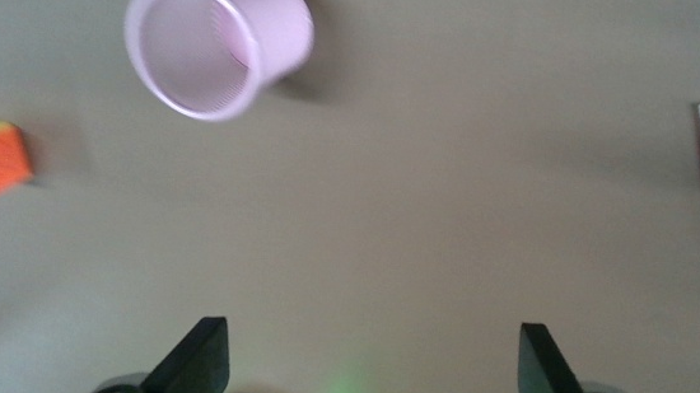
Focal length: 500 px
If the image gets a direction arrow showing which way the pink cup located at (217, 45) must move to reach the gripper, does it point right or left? Right
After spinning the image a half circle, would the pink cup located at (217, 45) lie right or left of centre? Right
